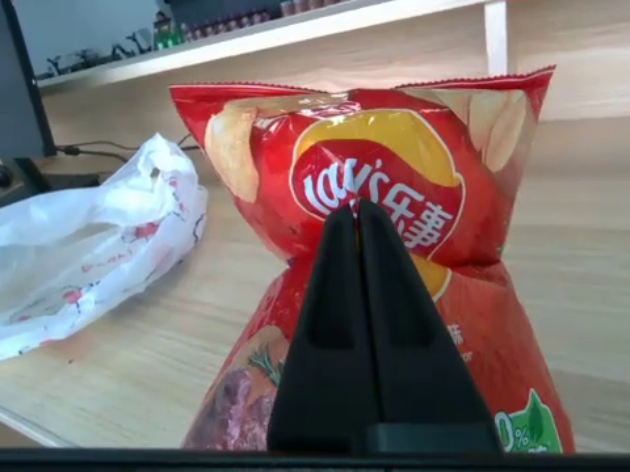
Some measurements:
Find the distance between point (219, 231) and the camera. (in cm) 49 cm, roughly.
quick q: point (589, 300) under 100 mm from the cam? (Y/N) N
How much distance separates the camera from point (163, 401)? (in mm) Approximately 297 mm.
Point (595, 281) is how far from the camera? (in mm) Looks like 283 mm.
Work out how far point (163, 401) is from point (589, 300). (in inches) My estimate is 12 in.
